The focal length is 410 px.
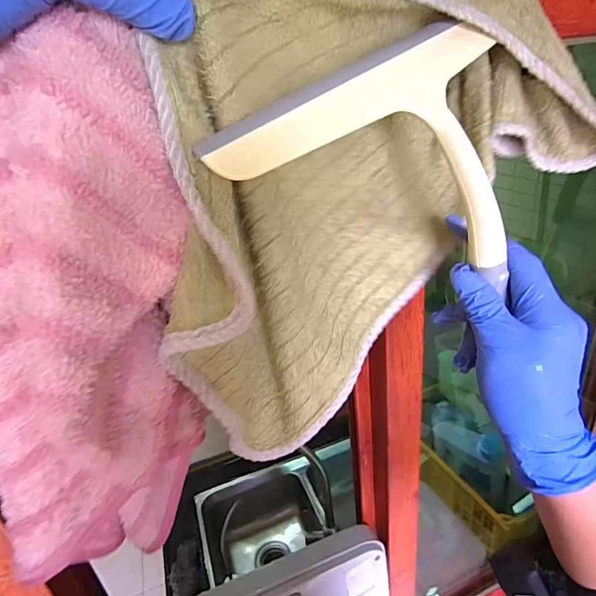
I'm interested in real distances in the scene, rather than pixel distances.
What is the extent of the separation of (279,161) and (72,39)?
8.5cm

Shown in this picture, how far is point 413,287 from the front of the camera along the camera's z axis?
10.91 inches

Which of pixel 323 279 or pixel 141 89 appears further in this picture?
pixel 323 279

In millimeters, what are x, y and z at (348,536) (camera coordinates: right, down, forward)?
(75, 350, 600)

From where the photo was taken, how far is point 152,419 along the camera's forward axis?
20.2cm

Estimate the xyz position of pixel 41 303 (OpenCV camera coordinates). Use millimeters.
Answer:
(-89, 2, 146)

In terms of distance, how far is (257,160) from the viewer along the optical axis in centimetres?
18.0

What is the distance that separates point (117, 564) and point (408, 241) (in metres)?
2.221

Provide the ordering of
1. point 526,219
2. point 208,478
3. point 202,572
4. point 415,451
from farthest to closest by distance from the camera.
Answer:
1. point 526,219
2. point 208,478
3. point 202,572
4. point 415,451

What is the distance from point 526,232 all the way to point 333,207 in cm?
157.0

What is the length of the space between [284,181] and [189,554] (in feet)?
3.943

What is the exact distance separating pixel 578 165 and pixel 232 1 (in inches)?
10.24

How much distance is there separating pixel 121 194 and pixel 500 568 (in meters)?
0.344

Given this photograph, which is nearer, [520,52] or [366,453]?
[520,52]

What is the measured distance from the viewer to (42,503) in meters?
0.197

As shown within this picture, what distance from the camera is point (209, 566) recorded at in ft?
3.743

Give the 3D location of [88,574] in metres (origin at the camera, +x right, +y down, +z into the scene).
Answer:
(-0.259, 0.343, 0.518)

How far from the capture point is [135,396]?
19.8 centimetres

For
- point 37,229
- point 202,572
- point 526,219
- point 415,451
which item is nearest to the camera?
point 37,229

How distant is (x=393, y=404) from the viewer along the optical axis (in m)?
0.482

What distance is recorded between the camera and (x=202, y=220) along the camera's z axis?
0.164 metres

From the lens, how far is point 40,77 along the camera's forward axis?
0.477 feet

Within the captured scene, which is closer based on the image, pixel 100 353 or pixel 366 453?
pixel 100 353
